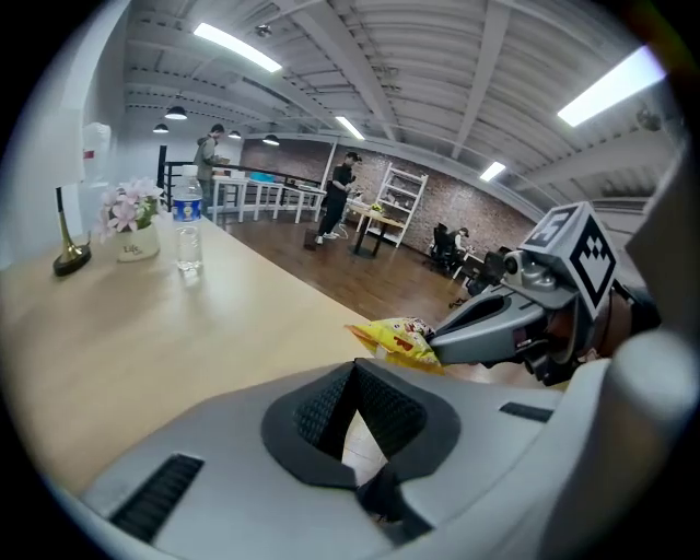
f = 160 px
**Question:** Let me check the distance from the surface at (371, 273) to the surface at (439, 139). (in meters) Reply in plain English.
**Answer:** The real-world distance between the surface at (371, 273) and the surface at (439, 139) is approximately 3.53m.

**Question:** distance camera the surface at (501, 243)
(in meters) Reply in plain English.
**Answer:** The distance from the camera to the surface at (501, 243) is 3.56m.

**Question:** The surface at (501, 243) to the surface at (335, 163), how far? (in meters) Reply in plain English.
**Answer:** The surface at (501, 243) and the surface at (335, 163) are 5.46m apart.

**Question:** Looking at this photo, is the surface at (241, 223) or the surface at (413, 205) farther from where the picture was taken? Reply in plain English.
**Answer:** Between the surface at (241, 223) and the surface at (413, 205), the one lying at greater depth is the surface at (413, 205).

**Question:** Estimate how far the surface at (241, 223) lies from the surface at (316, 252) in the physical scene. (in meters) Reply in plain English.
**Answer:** The distance separating the surface at (316, 252) and the surface at (241, 223) is roughly 1.53m.

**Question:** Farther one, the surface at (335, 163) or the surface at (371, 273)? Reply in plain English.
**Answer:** Comparing the surface at (335, 163) with the surface at (371, 273), the object at greater depth is the surface at (335, 163).

